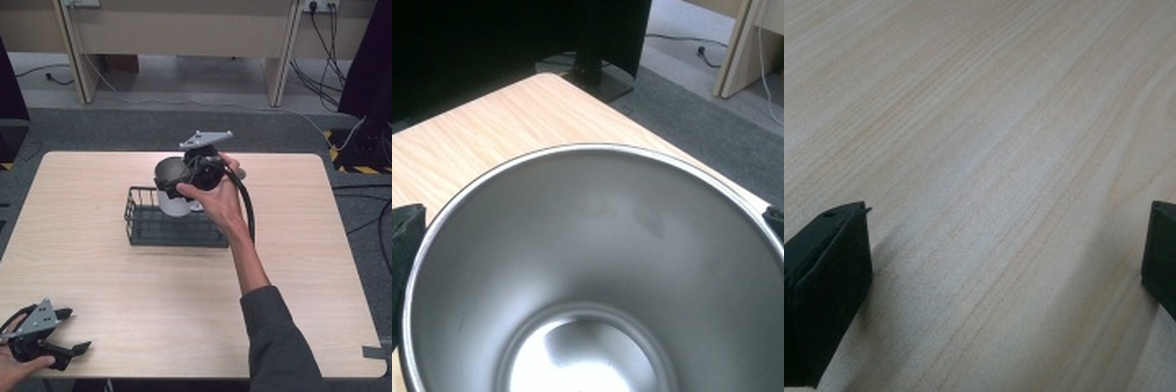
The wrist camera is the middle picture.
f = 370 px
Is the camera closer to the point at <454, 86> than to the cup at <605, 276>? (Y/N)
N
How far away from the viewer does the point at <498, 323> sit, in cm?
9.3 cm
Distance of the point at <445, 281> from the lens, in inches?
3.0 in
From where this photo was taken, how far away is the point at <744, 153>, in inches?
56.6 in
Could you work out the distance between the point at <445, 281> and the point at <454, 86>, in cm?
96.8 cm
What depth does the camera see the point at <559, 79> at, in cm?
54.2 cm
